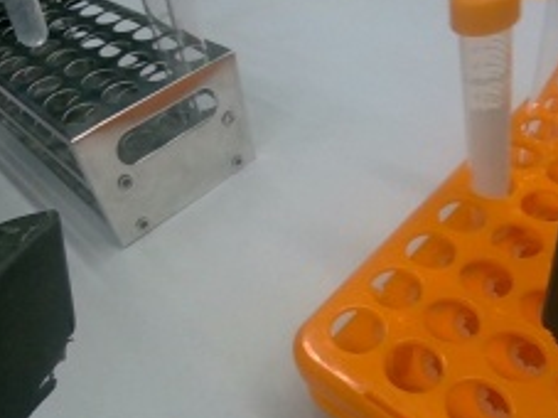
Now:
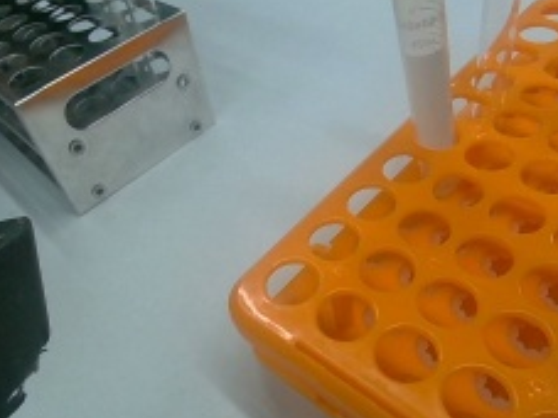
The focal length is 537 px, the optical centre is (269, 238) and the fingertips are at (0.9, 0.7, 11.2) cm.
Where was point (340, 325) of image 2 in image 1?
[398, 372]
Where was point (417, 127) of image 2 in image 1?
[473, 175]
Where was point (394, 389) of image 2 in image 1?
out of view
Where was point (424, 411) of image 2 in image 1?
out of view
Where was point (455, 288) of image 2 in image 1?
[518, 339]
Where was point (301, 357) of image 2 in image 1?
[371, 408]
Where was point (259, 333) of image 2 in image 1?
[327, 381]
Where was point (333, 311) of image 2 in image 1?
[393, 358]
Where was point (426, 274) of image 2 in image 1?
[491, 325]
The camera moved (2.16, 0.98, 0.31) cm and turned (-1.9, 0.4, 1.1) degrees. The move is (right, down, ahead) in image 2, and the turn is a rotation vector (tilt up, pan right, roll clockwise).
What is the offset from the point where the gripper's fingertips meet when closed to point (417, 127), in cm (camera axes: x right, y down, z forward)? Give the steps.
Same point in image 1: (473, 175)
Lens distortion: small
With the camera's turn undone = (473, 175) rotated by (1.9, -0.4, -1.1) degrees = (468, 153)
Disparity in x = 468 - 417 = 51 px
Pixels from centre = 468 - 269 = 199 px
Depth = (focal length × move right - pixels from centre × move ahead) / disparity = (537 × 2.16 - 199 × 0.31) / 51 = (1159.92 - 61.69) / 51 = 1098.23 / 51 = 21.5 cm
Right of the camera = (x - centre x) × depth / focal length = (417 - 269) × 21.5 / 537 = 5.9 cm
Down from the camera = (y - centre y) × depth / focal length = (127 - 238) × 21.5 / 537 = -4.4 cm
Offset = (right, down, depth) - fingertips = (5.9, -4.4, 21.5) - (0.9, 0.7, 11.2) = (5.0, -5.1, 10.3) cm
Would closing now pinch that exact spot? no
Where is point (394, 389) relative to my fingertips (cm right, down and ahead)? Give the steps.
Same point in image 1: out of view, so can't triangulate
Depth by eye ≈ 14.9 cm
Right of the camera = (x - centre x) × depth / focal length = (394 - 269) × 14.9 / 537 = 3.5 cm
Down from the camera = (y - centre y) × depth / focal length = (389 - 238) × 14.9 / 537 = 4.2 cm
Offset = (right, down, depth) - fingertips = (3.5, 4.2, 14.9) - (0.9, 0.7, 11.2) = (2.6, 3.5, 3.7) cm
Would closing now pinch that exact spot? no
